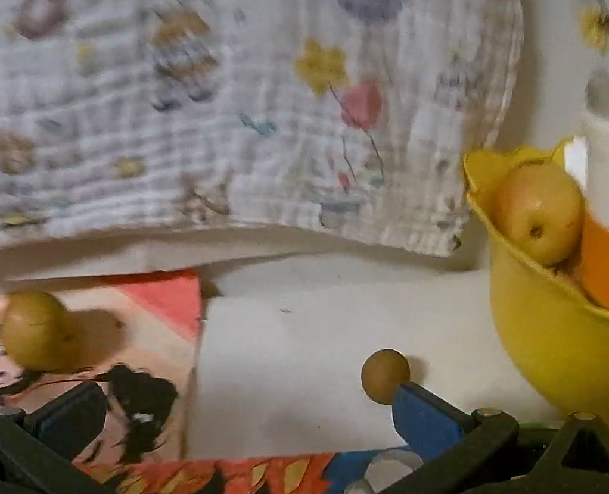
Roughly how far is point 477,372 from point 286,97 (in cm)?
18.9

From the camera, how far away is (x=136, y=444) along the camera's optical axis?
8.24 inches

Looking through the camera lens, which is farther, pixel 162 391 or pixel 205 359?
pixel 205 359

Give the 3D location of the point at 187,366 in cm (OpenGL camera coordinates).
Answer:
(-7.2, -7.4, -26.2)

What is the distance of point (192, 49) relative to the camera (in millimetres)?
219

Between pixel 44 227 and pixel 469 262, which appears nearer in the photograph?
pixel 44 227

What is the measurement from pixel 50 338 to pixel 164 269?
9.2cm

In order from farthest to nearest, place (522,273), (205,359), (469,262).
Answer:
(469,262), (205,359), (522,273)

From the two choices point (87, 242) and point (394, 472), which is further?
point (87, 242)

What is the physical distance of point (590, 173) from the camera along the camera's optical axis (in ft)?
0.60

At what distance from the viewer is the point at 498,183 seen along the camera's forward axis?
239mm

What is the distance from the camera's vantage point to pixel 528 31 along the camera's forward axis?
236 millimetres

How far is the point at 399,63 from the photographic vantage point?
223 millimetres

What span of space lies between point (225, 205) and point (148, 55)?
0.327 ft

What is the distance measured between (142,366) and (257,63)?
0.20m

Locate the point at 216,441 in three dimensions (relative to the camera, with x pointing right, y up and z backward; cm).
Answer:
(-4.4, -10.1, -21.3)

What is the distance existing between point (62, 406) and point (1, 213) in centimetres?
21.3

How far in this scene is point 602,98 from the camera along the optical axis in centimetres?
16.3

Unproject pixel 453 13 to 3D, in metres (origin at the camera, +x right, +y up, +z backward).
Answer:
(0.082, 0.124, -0.205)

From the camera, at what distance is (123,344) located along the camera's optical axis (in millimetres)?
281

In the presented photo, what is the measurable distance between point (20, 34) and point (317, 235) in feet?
0.76

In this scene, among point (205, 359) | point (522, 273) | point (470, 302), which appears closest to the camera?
point (522, 273)

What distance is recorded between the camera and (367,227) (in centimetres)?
27.2
